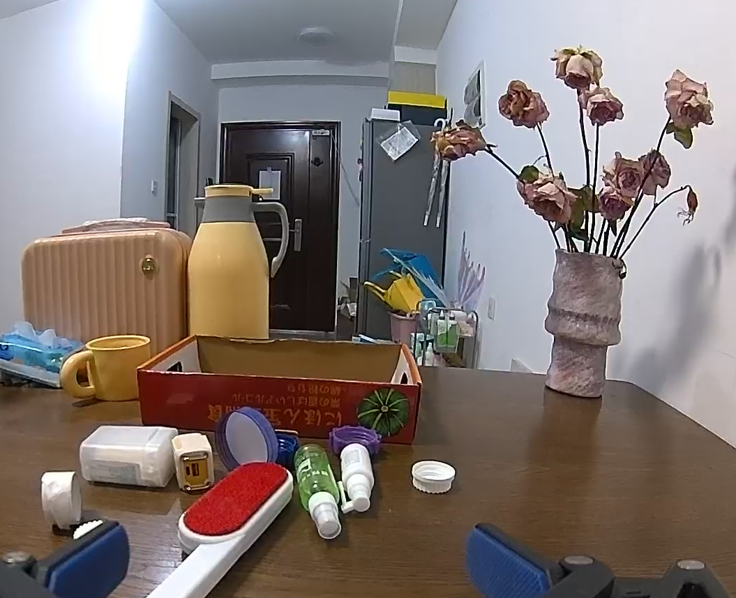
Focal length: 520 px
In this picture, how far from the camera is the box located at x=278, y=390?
0.56 meters
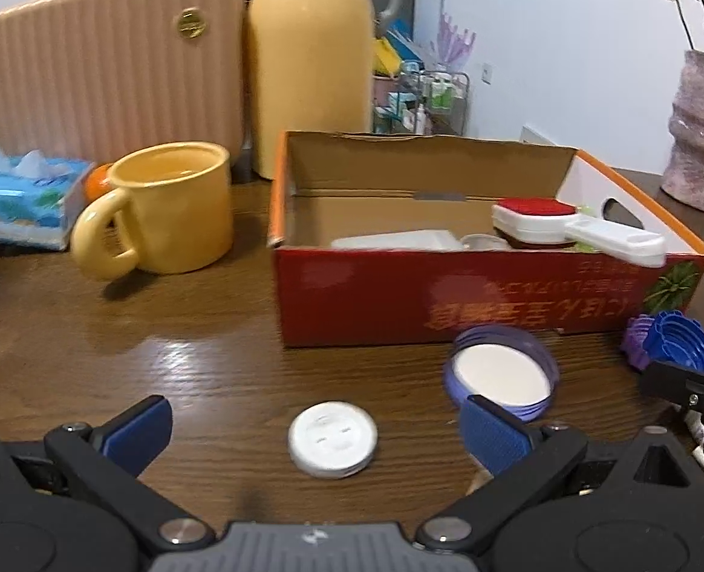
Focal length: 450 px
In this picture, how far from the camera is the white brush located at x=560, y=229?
0.30 meters
